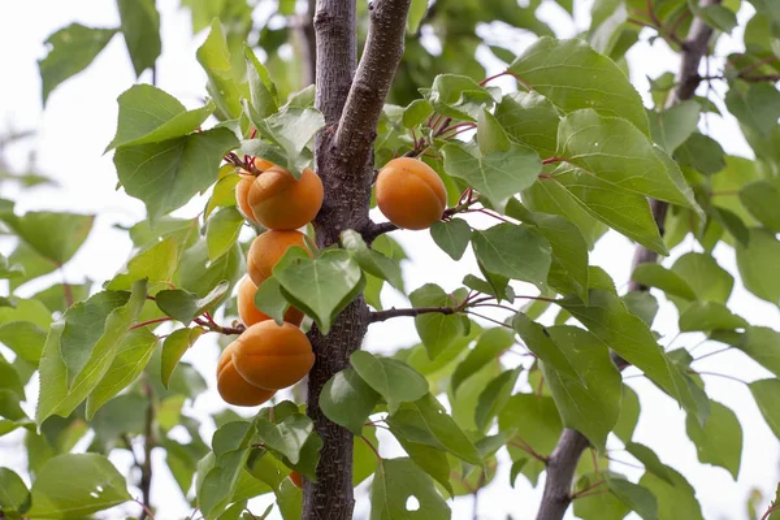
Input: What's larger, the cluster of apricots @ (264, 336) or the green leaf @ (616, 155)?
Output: Probably the cluster of apricots.
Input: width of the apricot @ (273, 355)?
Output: Close to 0.044 m.
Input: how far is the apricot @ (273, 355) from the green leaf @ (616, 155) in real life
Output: ~0.214 m
